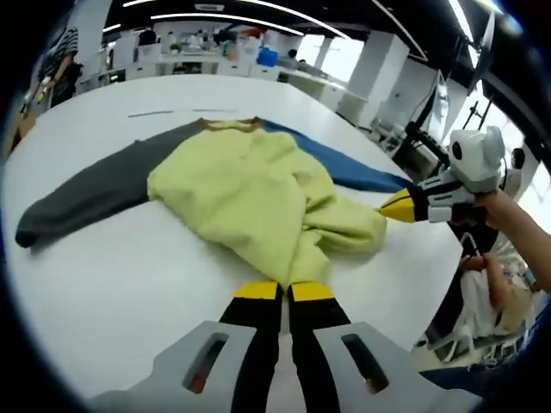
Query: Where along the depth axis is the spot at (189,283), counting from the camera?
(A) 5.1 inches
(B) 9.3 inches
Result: A
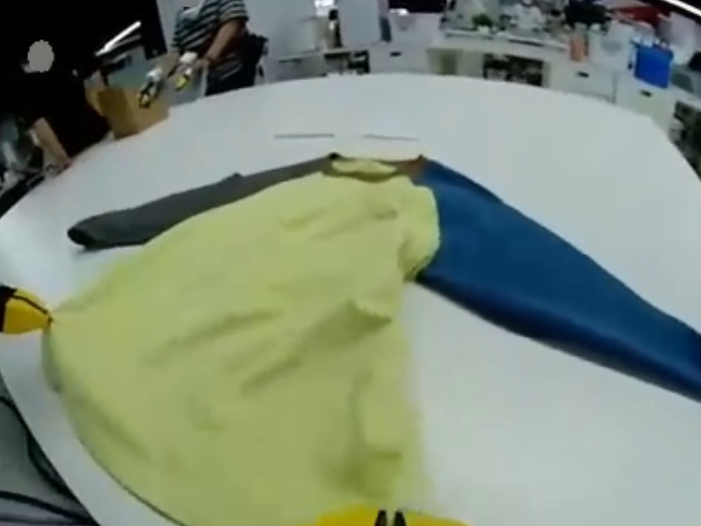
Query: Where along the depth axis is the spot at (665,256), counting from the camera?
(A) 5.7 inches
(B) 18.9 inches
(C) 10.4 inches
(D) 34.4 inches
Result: C
